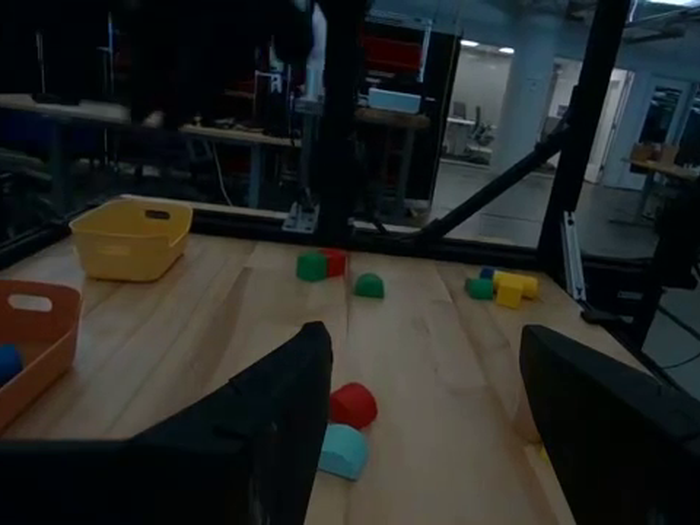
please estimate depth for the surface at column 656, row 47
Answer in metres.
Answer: 3.586 m
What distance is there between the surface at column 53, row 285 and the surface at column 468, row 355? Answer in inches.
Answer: 15.0 in
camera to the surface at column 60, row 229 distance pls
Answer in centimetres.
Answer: 67.2 cm
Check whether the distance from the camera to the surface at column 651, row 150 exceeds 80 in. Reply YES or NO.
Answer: YES
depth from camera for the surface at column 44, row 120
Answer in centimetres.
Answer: 338.8 cm
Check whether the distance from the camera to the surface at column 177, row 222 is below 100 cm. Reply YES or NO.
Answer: YES
